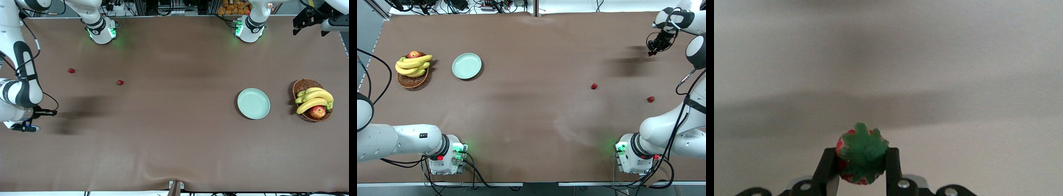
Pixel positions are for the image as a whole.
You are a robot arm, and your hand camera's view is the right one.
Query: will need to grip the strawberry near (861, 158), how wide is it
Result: 1 in.
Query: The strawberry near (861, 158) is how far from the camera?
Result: 6 in.
